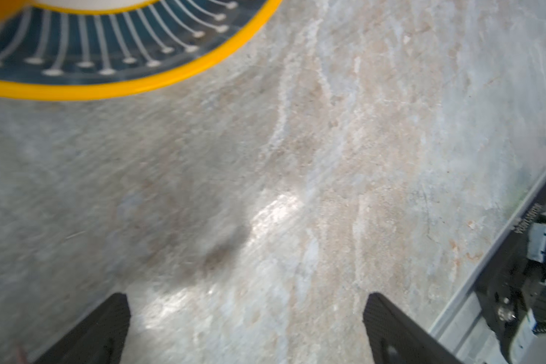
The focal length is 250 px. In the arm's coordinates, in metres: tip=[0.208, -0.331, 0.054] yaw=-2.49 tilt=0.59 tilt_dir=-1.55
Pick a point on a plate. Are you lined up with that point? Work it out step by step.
Plate: at (25, 56)
Where the gripper would land: (219, 260)
Gap right in the image ≈ -0.073 m
Gap up in the image ≈ 0.084 m
Image right, in the arm's axes = (cos(yaw), sin(yaw)) = (cos(-2.49), sin(-2.49)) = (-0.795, -0.606)
Image up, in the arm's axes = (-sin(yaw), cos(yaw)) = (0.606, -0.795)
Move = gap right × image right + gap up × image up = -0.073 × (-0.795, -0.606) + 0.084 × (0.606, -0.795) = (0.109, -0.023) m
New position = tip + move = (0.208, -0.331) + (0.109, -0.023) = (0.317, -0.354) m
Length of the move = √(0.109² + (-0.023)²) = 0.111 m
Lined up (within 0.02 m)? 0.111 ≥ 0.02, so no
